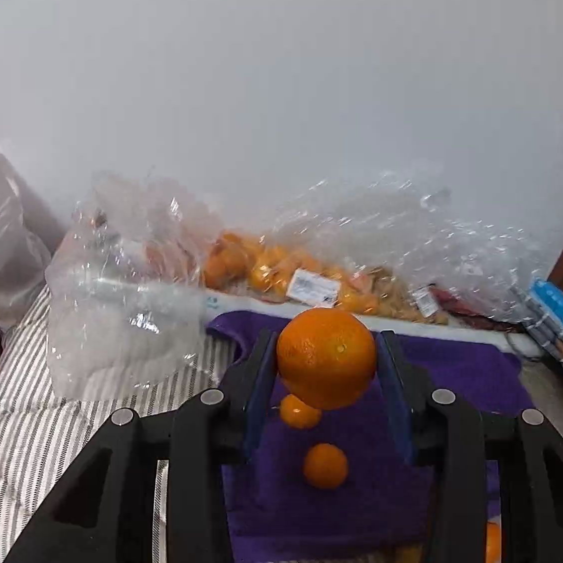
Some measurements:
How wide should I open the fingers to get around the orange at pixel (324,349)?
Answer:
Close to 3.9 cm.
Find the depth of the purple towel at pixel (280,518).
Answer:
Somewhere near 15.2 cm.
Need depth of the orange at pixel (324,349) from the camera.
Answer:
About 10.5 cm from the camera.
